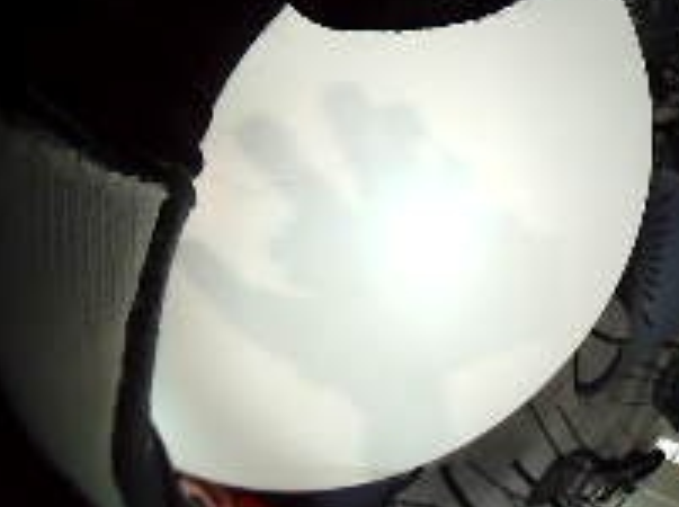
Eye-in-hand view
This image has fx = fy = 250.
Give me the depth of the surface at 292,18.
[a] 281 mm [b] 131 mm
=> b
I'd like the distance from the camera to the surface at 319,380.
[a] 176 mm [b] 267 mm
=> a
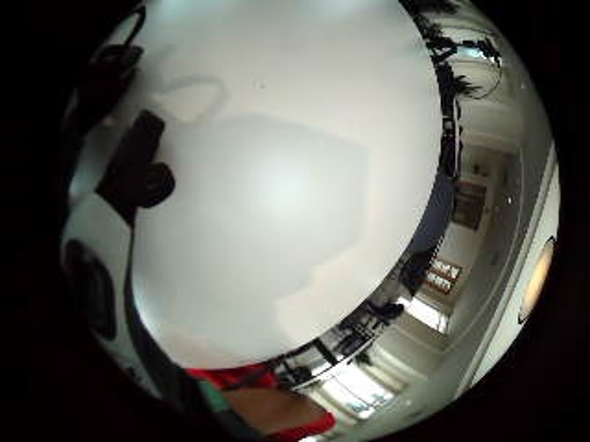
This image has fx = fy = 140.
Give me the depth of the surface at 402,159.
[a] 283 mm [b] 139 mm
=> b
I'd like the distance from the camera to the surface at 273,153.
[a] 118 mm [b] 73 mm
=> b
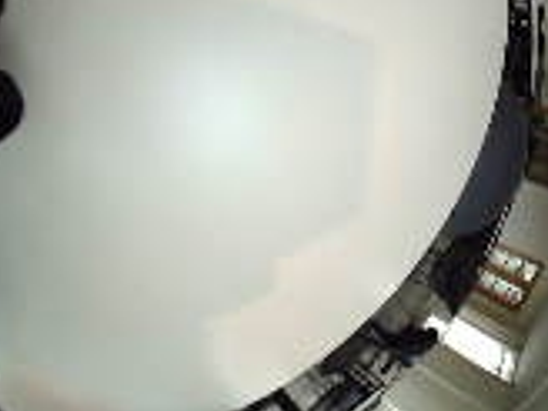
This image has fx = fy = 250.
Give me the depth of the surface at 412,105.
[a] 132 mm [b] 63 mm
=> a
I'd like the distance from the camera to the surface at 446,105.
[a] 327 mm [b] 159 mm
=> b
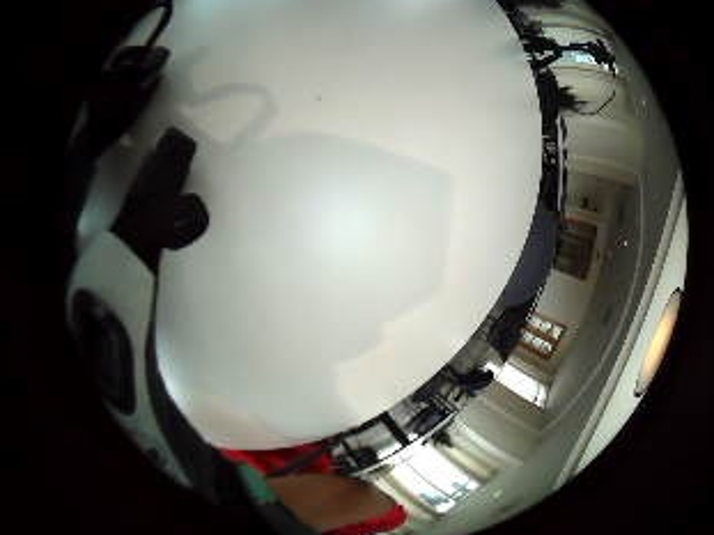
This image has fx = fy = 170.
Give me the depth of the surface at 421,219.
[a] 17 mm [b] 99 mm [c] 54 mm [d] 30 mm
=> b
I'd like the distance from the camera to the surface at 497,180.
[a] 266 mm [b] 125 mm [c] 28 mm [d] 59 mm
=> b
